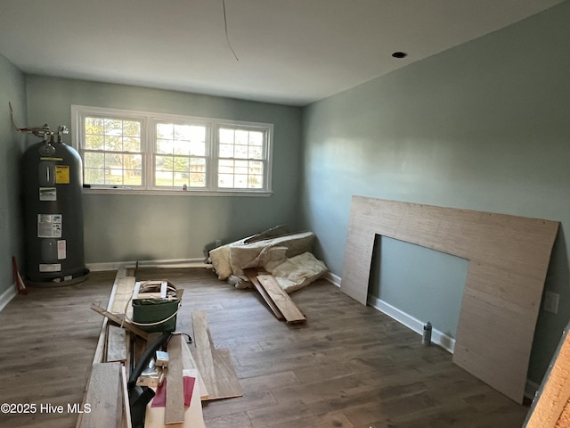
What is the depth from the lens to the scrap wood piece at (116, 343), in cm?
260.5
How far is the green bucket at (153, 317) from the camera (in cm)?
278.9
